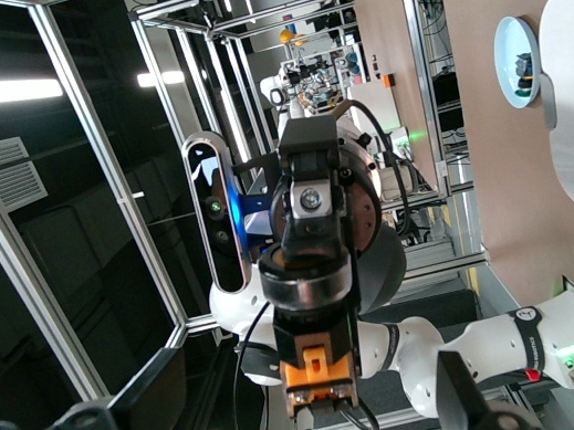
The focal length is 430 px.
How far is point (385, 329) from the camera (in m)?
0.873
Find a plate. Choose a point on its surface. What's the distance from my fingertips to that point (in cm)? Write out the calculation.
Where the fingertips would meet: at (314, 359), depth ~ 16.4 cm
Plate: at (514, 39), depth ~ 84.3 cm
Ahead = object depth - fingertip depth = 84.3 - 16.4 = 67.9 cm
Right of the fingertips ~ 35.3 cm
Down from the fingertips ~ -38.7 cm
Straight-line distance = sqrt(ahead**2 + right**2 + down**2) = sqrt(67.9**2 + 35.3**2 + (-38.7)**2) = 85.8 cm
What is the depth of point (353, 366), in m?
0.185
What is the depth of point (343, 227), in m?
0.235
